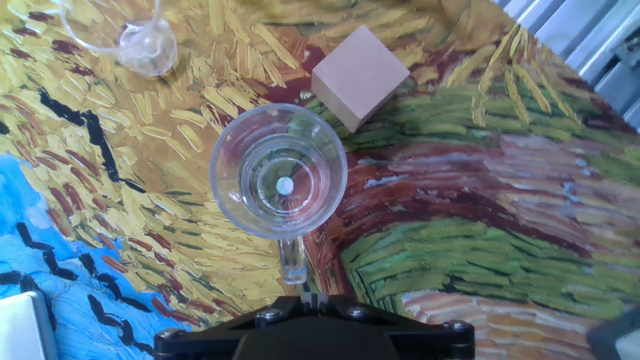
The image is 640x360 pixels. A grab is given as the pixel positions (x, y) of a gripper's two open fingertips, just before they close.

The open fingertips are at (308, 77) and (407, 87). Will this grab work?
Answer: Yes

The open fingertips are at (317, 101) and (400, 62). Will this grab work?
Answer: No

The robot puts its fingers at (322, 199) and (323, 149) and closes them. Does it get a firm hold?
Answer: No

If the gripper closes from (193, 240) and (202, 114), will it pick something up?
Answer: No

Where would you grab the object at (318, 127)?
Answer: [[321, 113], [324, 236]]

